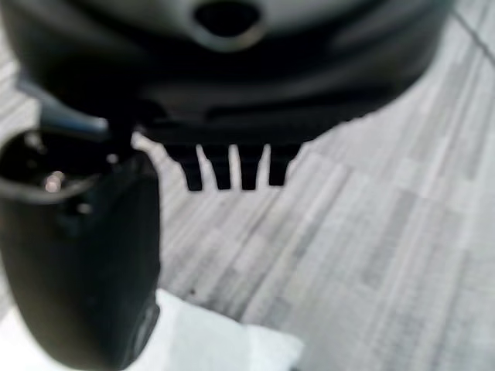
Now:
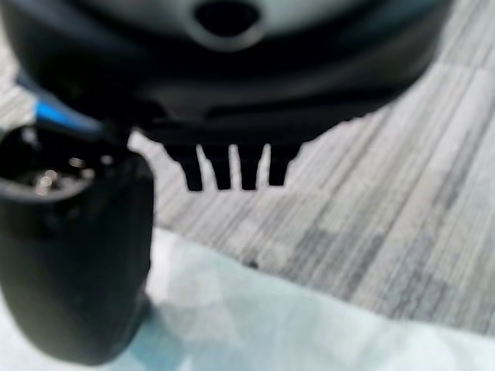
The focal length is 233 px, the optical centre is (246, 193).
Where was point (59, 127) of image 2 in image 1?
on the gripper
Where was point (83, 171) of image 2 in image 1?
on the gripper
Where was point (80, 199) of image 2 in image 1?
on the gripper
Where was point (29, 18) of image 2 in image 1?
on the gripper
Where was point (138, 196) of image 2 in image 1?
on the gripper
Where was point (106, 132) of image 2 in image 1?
on the gripper
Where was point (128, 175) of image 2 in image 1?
on the gripper
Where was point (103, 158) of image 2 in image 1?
on the gripper
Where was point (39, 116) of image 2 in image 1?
on the gripper
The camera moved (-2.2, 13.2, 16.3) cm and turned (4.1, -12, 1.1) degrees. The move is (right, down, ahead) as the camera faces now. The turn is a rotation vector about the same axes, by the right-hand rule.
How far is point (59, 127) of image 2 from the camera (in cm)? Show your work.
In image 1: it moves with the camera, so can't triangulate
Depth ≈ 7.5 cm
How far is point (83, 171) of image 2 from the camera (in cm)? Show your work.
In image 1: it moves with the camera, so can't triangulate
Depth ≈ 7.7 cm
